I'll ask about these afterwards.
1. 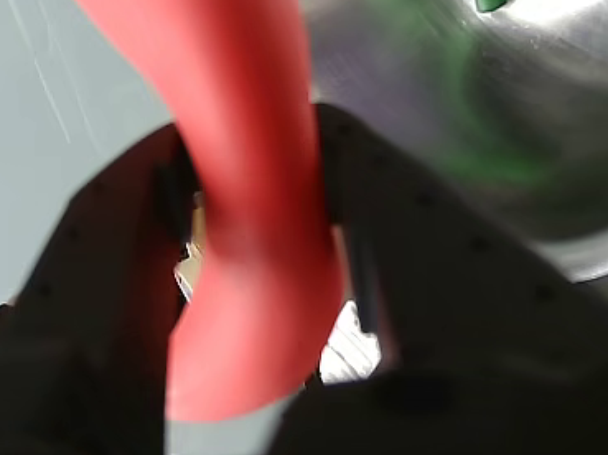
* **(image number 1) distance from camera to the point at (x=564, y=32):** 24.3cm.
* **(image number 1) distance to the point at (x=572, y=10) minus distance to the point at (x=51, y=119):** -24.7cm.
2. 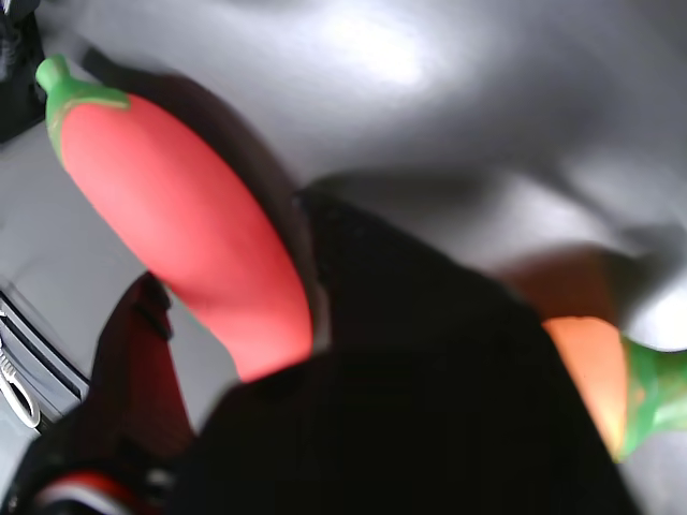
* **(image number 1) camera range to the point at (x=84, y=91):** 48.6cm.
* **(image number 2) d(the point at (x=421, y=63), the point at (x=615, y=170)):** 3.4cm.
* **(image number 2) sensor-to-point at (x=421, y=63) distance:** 6.0cm.
